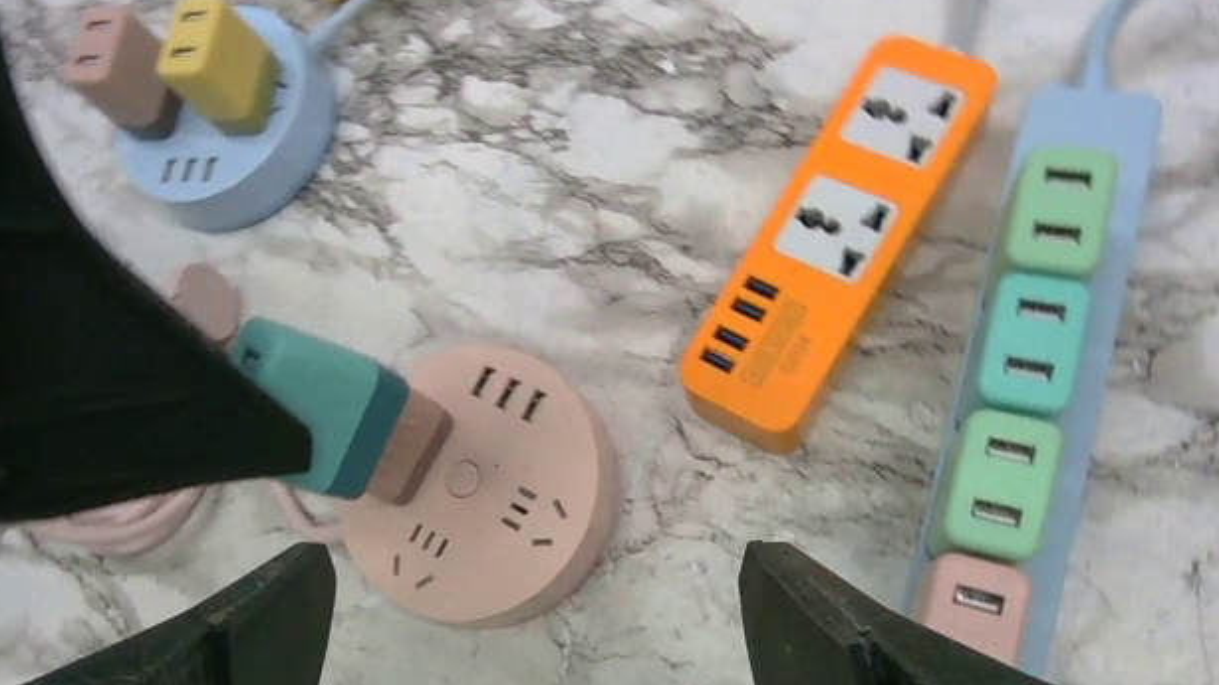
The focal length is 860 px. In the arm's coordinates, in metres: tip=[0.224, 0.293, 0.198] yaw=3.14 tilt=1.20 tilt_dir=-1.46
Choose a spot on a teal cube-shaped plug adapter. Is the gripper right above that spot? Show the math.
Teal cube-shaped plug adapter: pixel (1037, 320)
Spot straight below the gripper: (703, 646)
Error right in the picture ≈ 0.111 m
Error up in the picture ≈ 0.080 m
Picture right, in the arm's axes = (cos(yaw), sin(yaw)) = (cos(3.14), sin(3.14)) = (-1.000, 0.002)
Picture up, in the arm's axes = (-sin(yaw), cos(yaw)) = (-0.002, -1.000)
Move = error right × picture right + error up × picture up = 0.111 × (-1.000, 0.002) + 0.080 × (-0.002, -1.000) = (-0.111, -0.080) m
Goal = tip + move = (0.224, 0.293) + (-0.111, -0.080) = (0.113, 0.213) m
Length of the move = √((-0.111)² + (-0.080)²) = 0.137 m
Lined up (within 0.02 m)? 0.137 ≥ 0.02, so no
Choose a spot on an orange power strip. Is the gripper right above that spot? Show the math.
Orange power strip: pixel (797, 298)
Spot straight below the gripper: (703, 646)
Error right in the picture ≈ 0.046 m
Error up in the picture ≈ 0.117 m
Picture right, in the arm's axes = (cos(yaw), sin(yaw)) = (cos(3.14), sin(3.14)) = (-1.000, 0.002)
Picture up, in the arm's axes = (-sin(yaw), cos(yaw)) = (-0.002, -1.000)
Move = error right × picture right + error up × picture up = 0.046 × (-1.000, 0.002) + 0.117 × (-0.002, -1.000) = (-0.046, -0.117) m
Goal = tip + move = (0.224, 0.293) + (-0.046, -0.117) = (0.178, 0.176) m
Length of the move = √((-0.046)² + (-0.117)²) = 0.126 m
Lined up (within 0.02 m)? 0.126 ≥ 0.02, so no
